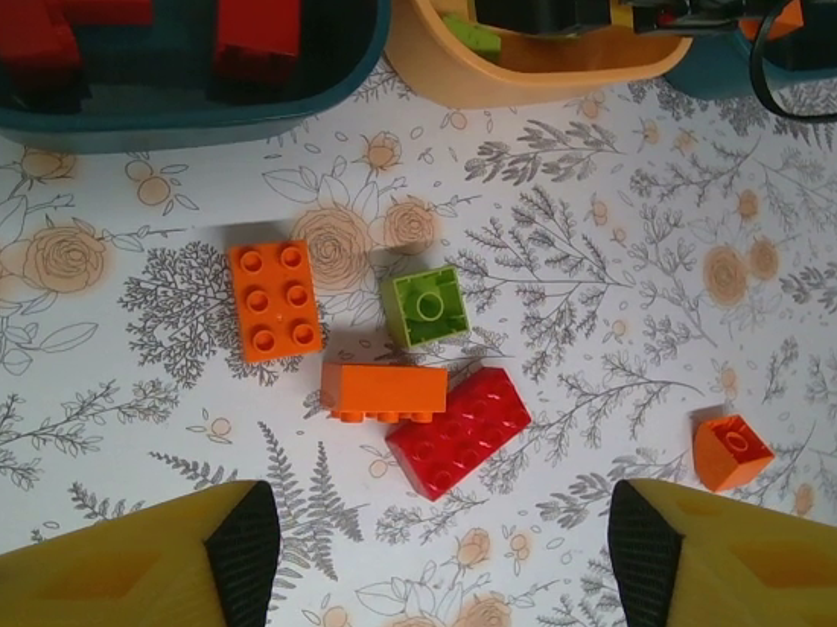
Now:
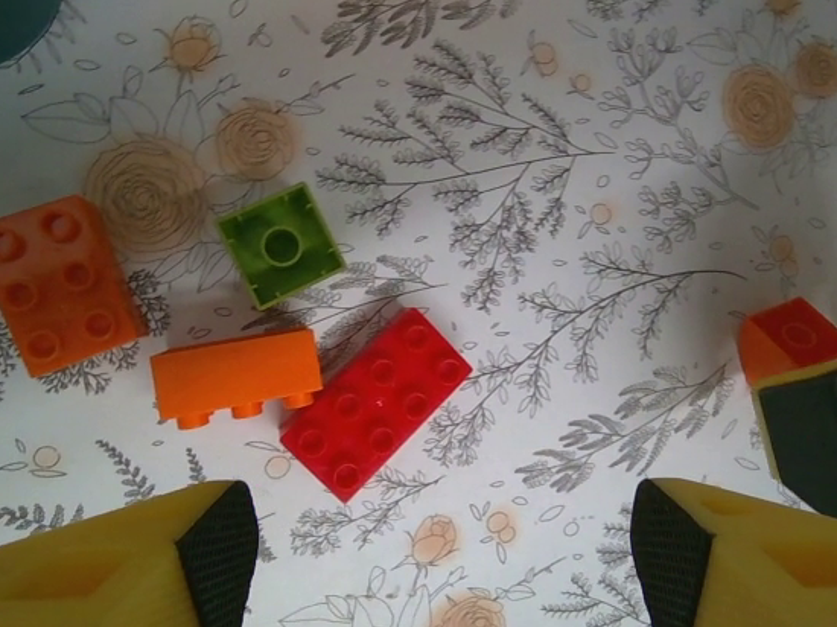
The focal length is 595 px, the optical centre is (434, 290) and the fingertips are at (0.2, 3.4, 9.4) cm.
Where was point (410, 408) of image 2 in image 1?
[491, 439]
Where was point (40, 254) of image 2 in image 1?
[274, 274]
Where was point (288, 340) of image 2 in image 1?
[430, 372]
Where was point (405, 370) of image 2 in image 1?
[490, 412]
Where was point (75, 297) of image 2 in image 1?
[292, 311]
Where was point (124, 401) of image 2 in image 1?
[283, 395]
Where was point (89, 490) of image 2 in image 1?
[244, 459]
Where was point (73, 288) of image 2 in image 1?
[292, 304]
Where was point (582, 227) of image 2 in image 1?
[605, 335]
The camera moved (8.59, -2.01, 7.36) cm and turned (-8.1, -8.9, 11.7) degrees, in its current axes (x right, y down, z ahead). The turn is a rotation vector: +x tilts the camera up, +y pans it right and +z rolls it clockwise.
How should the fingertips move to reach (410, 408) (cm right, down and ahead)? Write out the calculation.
Match in image 1: (491, 439)
Lens distortion: small
Without the rotation = (491, 439) rotated by (8.1, 8.9, -11.7) degrees = (605, 332)
Shift in x = 605 - 410 = 195 px
Pixels from centre = 605 - 434 = 171 px
Depth = (focal length * move right - pixels from centre * move ahead) / shift = (595 * 8.59 - 171 * 7.36) / 195 = (5111.05 - 1258.56) / 195 = 3852.49 / 195 = 19.8 cm
Right of the camera = (x - centre x) * depth / focal length = (410 - 434) * 19.8 / 595 = -0.8 cm
Down from the camera = (y - centre y) * depth / focal length = (408 - 290) * 19.8 / 595 = 3.9 cm
Offset = (right, down, depth) - fingertips = (-0.8, 3.9, 19.8) - (0.2, 3.4, 9.4) = (-1.0, 0.5, 10.4) cm
Between the fingers? no
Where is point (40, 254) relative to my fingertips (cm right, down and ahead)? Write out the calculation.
Match in image 1: (274, 274)
Lens distortion: small
Without the rotation = (274, 274) rotated by (8.1, 8.9, -11.7) degrees = (360, 214)
Shift in x = 360 - 40 = 320 px
Pixels from centre = 360 - 434 = -74 px
Depth = (focal length * move right - pixels from centre * move ahead) / shift = (595 * 8.59 - (-74) * 7.36) / 320 = (5111.05 - (-544.64)) / 320 = 5655.69 / 320 = 17.7 cm
Right of the camera ~ -11.9 cm
Down from the camera ~ -1.1 cm
Offset = (right, down, depth) - fingertips = (-11.9, -1.1, 17.7) - (0.2, 3.4, 9.4) = (-12.1, -4.5, 8.3) cm
Between the fingers? no
